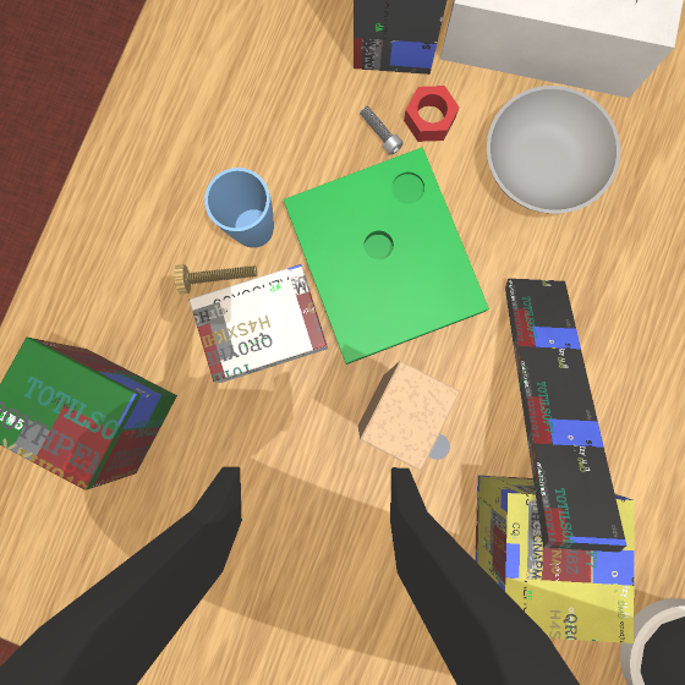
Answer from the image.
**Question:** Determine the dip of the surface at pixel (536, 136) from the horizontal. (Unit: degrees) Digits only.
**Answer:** 2

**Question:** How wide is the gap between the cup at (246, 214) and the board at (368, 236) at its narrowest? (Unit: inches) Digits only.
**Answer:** 0.5

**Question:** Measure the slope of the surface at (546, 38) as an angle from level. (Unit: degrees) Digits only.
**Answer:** 90

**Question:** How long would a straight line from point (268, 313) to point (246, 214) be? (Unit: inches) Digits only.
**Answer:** 3.7

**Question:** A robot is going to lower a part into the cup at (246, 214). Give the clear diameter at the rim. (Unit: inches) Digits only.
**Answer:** 1.7

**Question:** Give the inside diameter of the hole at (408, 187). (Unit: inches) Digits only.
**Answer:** 1.1

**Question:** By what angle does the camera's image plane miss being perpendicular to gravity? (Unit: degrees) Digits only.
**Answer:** 6

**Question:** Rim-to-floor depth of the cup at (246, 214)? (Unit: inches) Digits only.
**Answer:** 2.7

